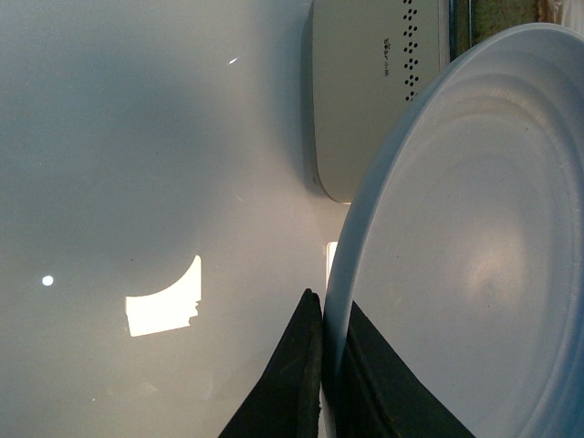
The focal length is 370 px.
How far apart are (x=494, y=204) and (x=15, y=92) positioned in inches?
12.45

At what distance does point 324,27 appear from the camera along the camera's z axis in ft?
1.234

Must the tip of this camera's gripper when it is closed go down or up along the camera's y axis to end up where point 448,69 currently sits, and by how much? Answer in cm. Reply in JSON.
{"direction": "up", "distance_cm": 6.3}

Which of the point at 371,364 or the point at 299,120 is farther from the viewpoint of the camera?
the point at 299,120

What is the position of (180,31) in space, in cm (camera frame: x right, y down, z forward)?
(-10.3, -17.8, 33.4)

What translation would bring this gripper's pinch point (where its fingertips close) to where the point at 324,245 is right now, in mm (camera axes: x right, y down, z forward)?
(30, 5, 333)

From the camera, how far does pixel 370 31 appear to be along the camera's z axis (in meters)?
0.323

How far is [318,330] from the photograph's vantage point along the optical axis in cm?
8.1

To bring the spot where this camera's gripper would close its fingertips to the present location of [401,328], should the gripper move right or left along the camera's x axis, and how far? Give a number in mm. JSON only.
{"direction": "right", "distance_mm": 29}

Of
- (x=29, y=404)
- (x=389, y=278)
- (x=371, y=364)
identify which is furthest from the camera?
(x=29, y=404)

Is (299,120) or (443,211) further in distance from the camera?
(299,120)

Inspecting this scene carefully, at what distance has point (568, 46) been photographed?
0.132 metres

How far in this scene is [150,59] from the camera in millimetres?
318

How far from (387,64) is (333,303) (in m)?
0.283

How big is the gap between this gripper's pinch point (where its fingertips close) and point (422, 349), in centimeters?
5.7

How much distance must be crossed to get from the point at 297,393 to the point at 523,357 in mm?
159

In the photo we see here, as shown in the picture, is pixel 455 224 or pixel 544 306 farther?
pixel 544 306

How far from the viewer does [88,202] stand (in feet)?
0.945

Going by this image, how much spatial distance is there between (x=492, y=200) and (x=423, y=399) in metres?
0.113

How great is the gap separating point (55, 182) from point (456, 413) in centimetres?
29.9

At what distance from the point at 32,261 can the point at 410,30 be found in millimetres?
342

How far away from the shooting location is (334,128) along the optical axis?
376 mm

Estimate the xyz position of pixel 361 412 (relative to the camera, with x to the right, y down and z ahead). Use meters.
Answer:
(0.013, 0.035, 0.067)

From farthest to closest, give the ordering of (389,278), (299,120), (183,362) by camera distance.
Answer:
(299,120), (183,362), (389,278)

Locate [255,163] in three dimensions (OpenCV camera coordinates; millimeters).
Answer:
(-38, -63, 380)

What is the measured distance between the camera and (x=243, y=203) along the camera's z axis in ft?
1.219

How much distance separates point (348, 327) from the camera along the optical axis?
0.268ft
